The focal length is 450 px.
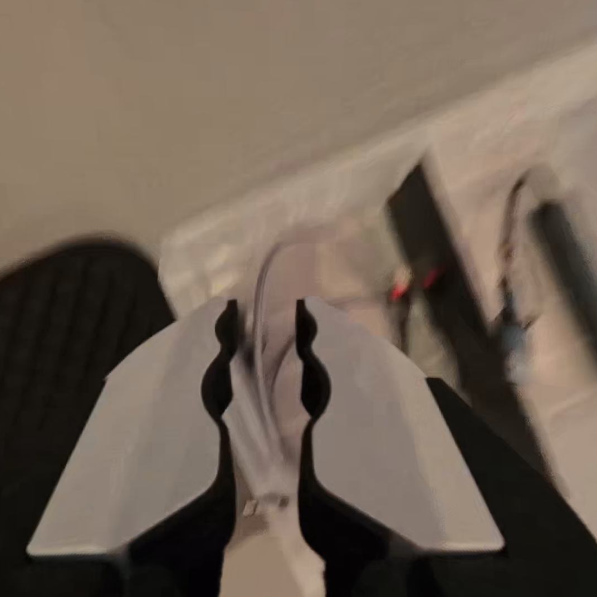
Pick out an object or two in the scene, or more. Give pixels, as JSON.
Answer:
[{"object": "white USB cable", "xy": [261, 419]}]

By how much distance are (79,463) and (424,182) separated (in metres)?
0.221

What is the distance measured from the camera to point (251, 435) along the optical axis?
10.06 inches

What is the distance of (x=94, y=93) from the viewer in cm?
29.4

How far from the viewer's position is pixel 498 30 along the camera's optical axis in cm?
33.1

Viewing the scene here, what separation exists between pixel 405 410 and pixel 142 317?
0.728ft

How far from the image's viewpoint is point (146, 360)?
9.9 cm

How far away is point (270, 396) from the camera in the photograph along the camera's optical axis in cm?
29.6

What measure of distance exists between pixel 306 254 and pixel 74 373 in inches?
6.59

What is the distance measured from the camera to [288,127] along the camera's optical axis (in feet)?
1.017

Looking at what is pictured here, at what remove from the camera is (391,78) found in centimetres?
32.0

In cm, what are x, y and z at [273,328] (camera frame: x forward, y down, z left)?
(30.1, 2.2, 1.9)

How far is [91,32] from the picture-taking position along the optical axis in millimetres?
295

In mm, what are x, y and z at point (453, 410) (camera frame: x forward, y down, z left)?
(89, 23, -30)
